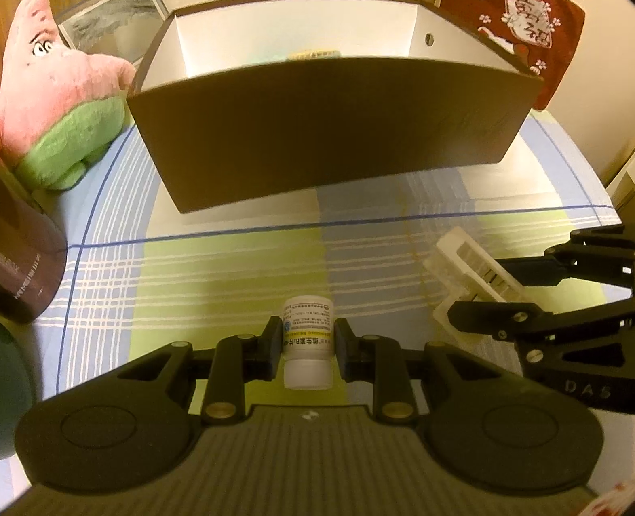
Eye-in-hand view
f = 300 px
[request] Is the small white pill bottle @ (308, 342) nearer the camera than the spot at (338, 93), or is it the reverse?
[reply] The small white pill bottle @ (308, 342)
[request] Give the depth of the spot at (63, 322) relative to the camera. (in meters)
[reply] 0.181 meters
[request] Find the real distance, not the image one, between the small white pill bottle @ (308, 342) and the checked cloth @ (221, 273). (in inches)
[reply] 4.1 inches
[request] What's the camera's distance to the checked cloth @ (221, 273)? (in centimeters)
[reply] 21.3 centimeters
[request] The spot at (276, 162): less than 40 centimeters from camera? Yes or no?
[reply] Yes
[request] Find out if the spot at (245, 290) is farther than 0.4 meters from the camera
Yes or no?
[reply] No
